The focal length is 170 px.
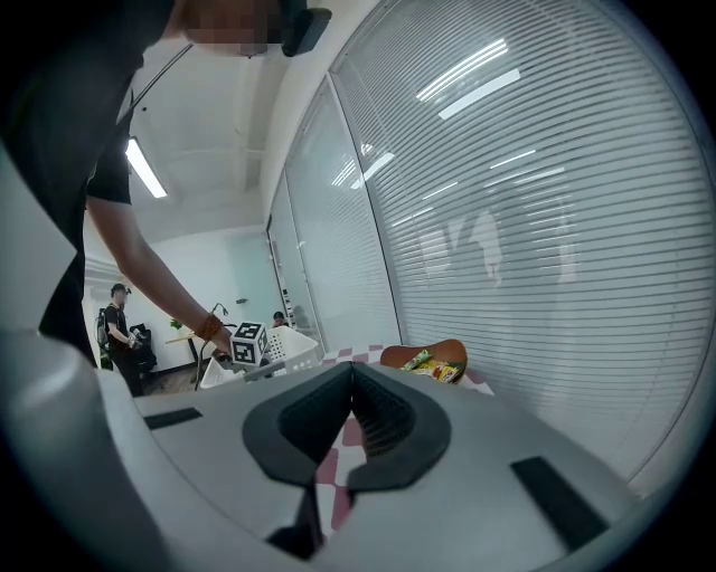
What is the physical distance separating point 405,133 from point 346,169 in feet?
1.295

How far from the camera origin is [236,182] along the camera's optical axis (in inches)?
109.27

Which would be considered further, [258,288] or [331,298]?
[258,288]

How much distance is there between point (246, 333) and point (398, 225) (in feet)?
2.040

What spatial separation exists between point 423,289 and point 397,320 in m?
0.192

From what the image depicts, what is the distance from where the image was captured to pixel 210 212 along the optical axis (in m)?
2.722

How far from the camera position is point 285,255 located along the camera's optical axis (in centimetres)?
216.9

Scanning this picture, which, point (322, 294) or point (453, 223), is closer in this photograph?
point (453, 223)

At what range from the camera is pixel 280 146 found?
1.592 metres

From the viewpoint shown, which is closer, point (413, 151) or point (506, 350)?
point (506, 350)

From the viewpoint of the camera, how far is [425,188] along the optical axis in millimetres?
509

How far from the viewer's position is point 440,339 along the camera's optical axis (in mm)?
592

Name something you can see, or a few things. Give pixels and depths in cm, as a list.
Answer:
- bright snack packet (429, 361): 47.4 cm

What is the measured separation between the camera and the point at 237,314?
2.856 metres

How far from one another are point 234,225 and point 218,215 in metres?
0.424

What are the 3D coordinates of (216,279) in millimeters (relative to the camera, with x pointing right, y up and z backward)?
(-2711, 16, -2716)

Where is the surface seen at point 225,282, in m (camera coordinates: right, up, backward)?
(-2.550, -0.028, -2.799)

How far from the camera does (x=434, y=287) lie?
1.889ft
